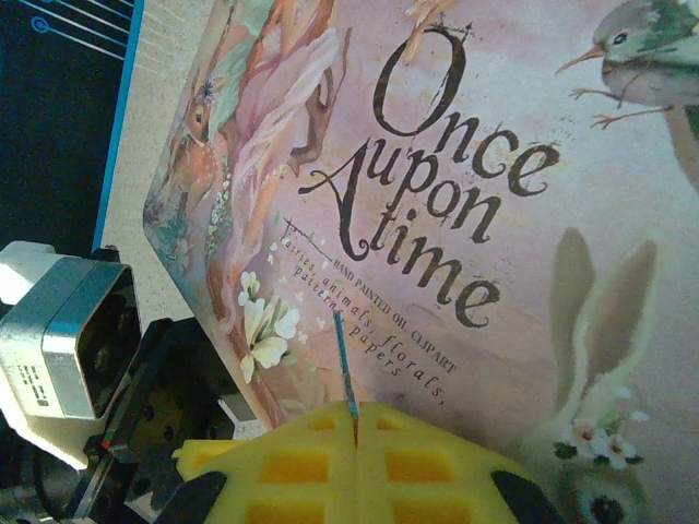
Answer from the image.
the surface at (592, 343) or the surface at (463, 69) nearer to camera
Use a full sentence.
Comparing the surface at (592, 343) and the surface at (463, 69), the smaller distance from the camera belongs to the surface at (592, 343).
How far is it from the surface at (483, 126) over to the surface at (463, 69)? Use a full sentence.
A string stretched from the surface at (483, 126) to the surface at (463, 69) would measure 1.5 cm.
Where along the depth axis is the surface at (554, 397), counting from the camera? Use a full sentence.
Seen from the camera, the surface at (554, 397) lies at a depth of 7.5 cm.
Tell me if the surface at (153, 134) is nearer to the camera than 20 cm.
No.
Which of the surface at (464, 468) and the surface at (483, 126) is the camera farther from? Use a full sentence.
Seen from the camera, of the surface at (464, 468) and the surface at (483, 126) the further one is the surface at (483, 126).
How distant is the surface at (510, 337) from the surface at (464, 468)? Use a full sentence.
Measured in 3D, the distance from the surface at (464, 468) to the surface at (510, 337) is 2.8 cm.
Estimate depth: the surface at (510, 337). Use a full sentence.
The distance between the lens and the surface at (510, 337) is 8.2 cm.
